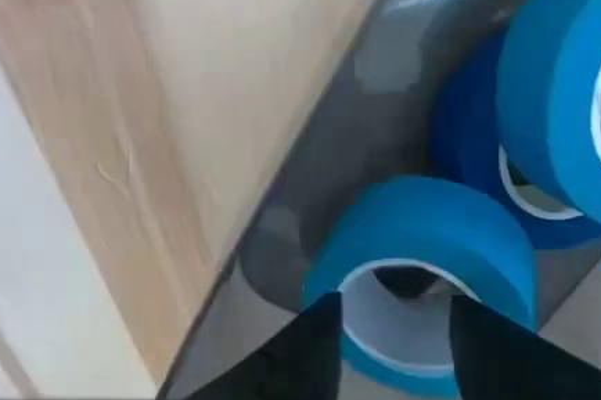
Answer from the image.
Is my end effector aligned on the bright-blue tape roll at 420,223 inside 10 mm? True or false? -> false
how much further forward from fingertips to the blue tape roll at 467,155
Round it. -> 1 in
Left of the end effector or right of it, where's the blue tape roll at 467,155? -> right
